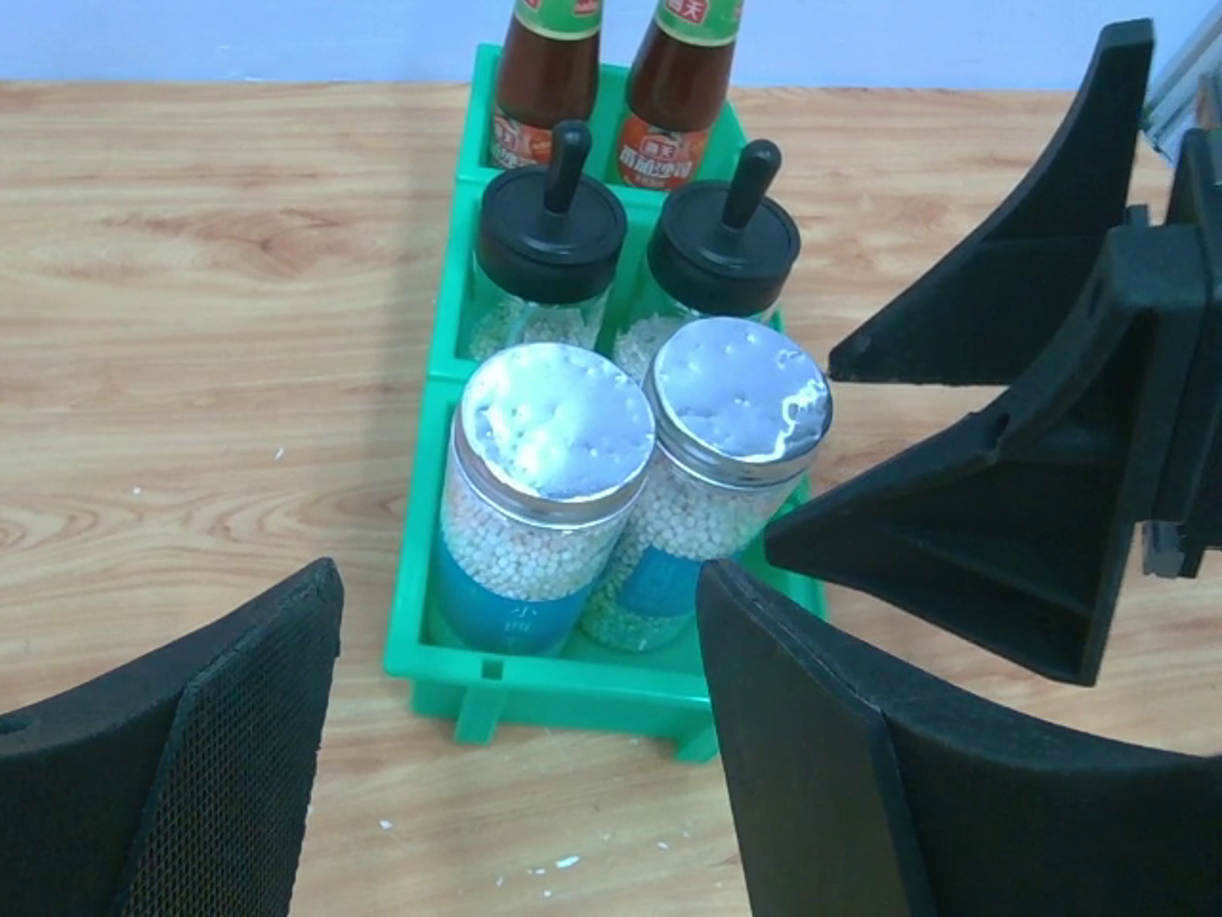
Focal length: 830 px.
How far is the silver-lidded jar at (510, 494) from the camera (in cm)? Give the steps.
Actual size ~ 5.4 cm
Edge pixels: (446, 484), (627, 514)
Size in the image = sqrt((627 - 446)**2 + (514 - 484)**2) = 183 px
Distance from the camera = focal length * actual size / size in the image = 830 * 5.4 / 183 = 24.5 cm
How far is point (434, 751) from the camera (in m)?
0.33
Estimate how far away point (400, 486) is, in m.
0.39
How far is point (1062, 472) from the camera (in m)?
0.16
